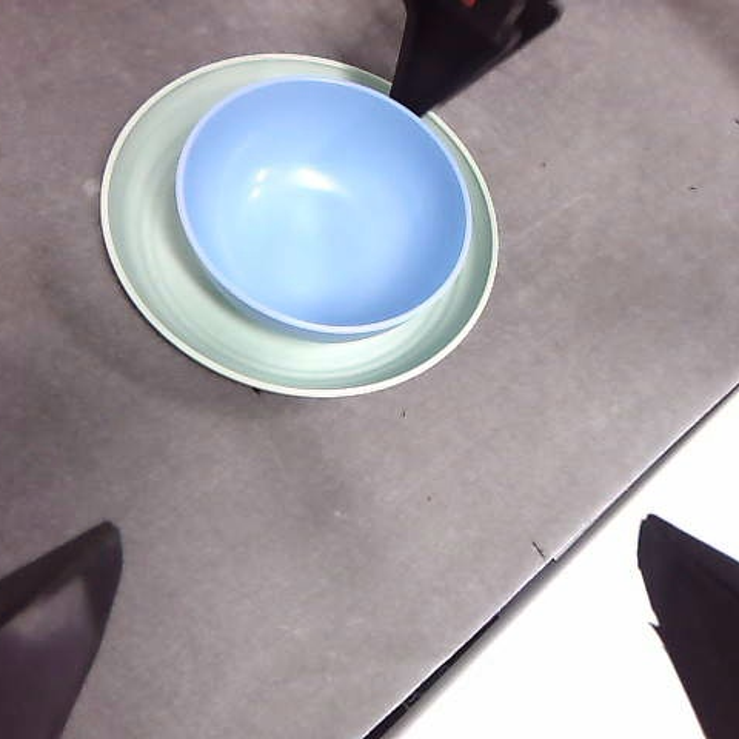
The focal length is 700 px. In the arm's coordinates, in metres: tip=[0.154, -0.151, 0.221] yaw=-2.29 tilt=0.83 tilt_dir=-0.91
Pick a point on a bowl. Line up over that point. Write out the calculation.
Bowl: at (322, 200)
Going straight down, the gripper lands at: (295, 640)
Error right in the picture ≈ 0.003 m
Error up in the picture ≈ 0.222 m
Picture right, in the arm's axes = (cos(yaw), sin(yaw)) = (cos(-2.29), sin(-2.29)) = (-0.659, -0.752)
Picture up, in the arm's axes = (-sin(yaw), cos(yaw)) = (0.752, -0.659)
Move = error right × picture right + error up × picture up = 0.003 × (-0.659, -0.752) + 0.222 × (0.752, -0.659) = (0.165, -0.149) m
Goal = tip + move = (0.154, -0.151) + (0.165, -0.149) = (0.319, -0.300) m
Distance to move = √(0.165² + (-0.149)²) = 0.222 m
Already lined up (within 0.02 m)? 0.222 ≥ 0.02, so no
